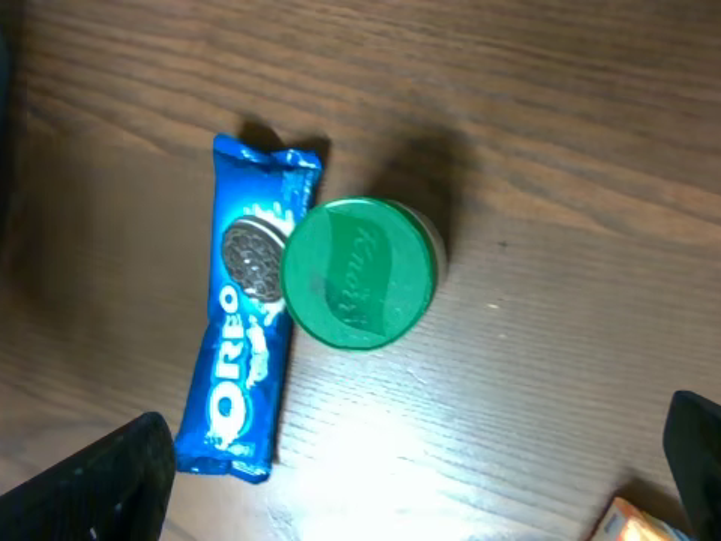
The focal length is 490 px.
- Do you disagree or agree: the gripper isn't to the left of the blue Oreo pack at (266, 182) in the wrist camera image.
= agree
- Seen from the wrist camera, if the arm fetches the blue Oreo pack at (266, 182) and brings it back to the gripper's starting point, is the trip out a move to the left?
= yes
